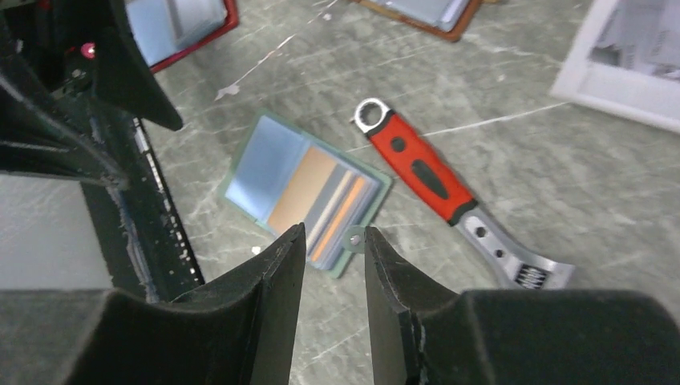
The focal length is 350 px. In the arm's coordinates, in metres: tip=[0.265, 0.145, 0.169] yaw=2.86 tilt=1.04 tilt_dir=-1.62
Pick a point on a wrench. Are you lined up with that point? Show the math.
Wrench: pixel (525, 270)
Going straight down, the gripper lands at: (409, 234)
Offset right in the image ≈ 0.088 m
Offset up in the image ≈ -0.027 m
Image right, in the arm's axes = (cos(yaw), sin(yaw)) = (cos(2.86), sin(2.86)) = (-0.961, 0.278)
Image up, in the arm's axes = (-sin(yaw), cos(yaw)) = (-0.278, -0.961)
Move = offset right · image right + offset up · image up = 0.088 · (-0.961, 0.278) + (-0.027) · (-0.278, -0.961) = (-0.077, 0.050) m
New position = tip + move = (0.265, 0.145) + (-0.077, 0.050) = (0.188, 0.195) m
Distance to move = √((-0.077)² + 0.050²) = 0.092 m
Lined up (within 0.02 m)? 0.092 ≥ 0.02, so no
